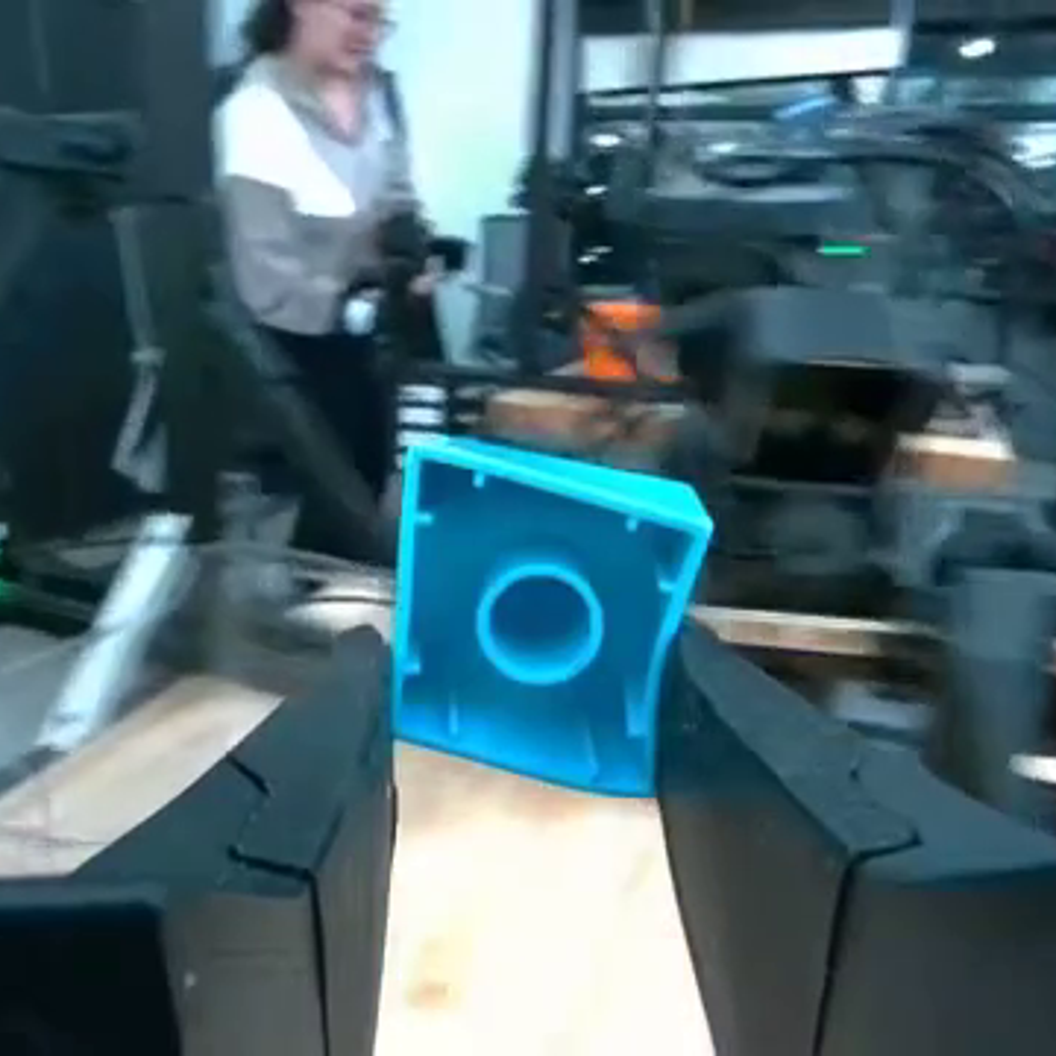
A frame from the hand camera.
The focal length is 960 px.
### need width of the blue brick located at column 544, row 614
2.9 centimetres

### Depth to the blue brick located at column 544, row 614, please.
10.3 centimetres

